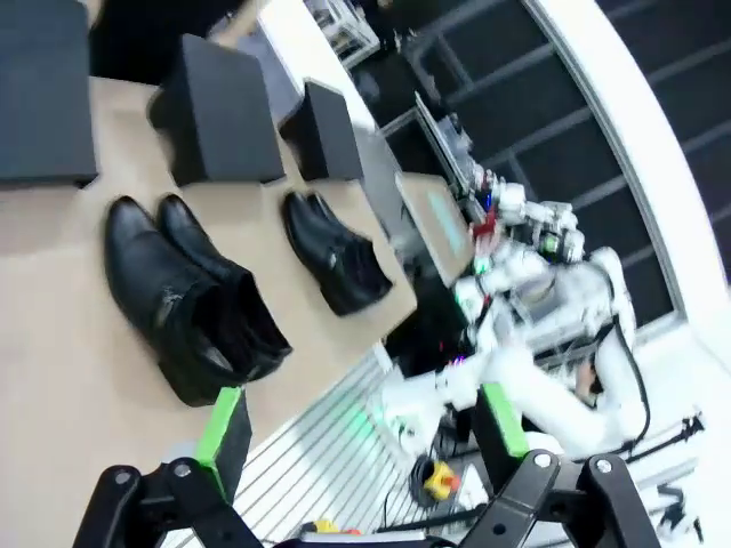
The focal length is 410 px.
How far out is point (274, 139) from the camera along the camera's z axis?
28.01 inches

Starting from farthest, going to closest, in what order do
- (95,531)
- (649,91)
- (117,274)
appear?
(649,91) > (117,274) > (95,531)

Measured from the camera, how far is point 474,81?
4.064m

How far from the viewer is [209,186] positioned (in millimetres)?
632

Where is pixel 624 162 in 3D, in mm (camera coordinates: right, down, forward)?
(2536, -1150, 3387)

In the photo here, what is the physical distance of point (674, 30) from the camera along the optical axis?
8.751ft

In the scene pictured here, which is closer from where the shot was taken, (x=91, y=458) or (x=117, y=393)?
(x=91, y=458)

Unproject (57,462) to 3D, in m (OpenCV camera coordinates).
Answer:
(-0.280, 0.167, 0.276)

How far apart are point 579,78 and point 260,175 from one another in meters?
4.061

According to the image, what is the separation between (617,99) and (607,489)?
13.986 feet

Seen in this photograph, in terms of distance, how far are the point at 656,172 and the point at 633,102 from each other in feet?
2.331

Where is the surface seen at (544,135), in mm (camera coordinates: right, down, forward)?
(1869, -1511, 3864)

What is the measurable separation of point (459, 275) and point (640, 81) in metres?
2.965

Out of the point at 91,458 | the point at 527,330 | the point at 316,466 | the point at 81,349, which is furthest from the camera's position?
the point at 527,330

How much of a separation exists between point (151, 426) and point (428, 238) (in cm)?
170.3

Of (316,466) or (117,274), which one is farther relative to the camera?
(316,466)

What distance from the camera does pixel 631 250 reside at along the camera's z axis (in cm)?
362.6

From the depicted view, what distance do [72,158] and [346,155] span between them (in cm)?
73.0

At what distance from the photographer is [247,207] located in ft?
2.298

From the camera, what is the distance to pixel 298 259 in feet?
2.538

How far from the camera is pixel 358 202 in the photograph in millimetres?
1137

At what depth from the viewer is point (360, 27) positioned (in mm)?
3565

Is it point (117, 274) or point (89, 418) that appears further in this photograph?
point (117, 274)
